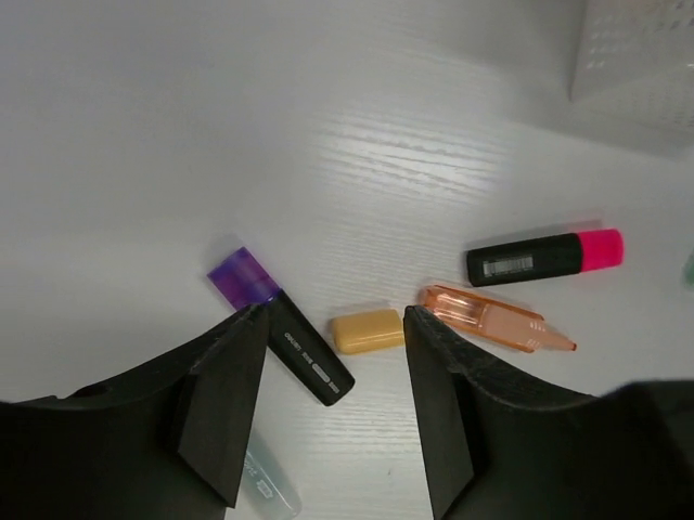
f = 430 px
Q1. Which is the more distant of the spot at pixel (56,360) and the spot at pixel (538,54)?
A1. The spot at pixel (538,54).

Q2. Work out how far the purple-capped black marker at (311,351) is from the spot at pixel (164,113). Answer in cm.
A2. 15.1cm.

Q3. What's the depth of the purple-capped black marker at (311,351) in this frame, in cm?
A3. 23.8cm.

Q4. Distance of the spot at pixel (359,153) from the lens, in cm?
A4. 24.8cm.

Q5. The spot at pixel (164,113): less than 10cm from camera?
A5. No.

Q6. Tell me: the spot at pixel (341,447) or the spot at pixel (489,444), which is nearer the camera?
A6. The spot at pixel (489,444).

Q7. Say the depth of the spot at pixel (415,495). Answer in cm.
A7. 27.4cm.

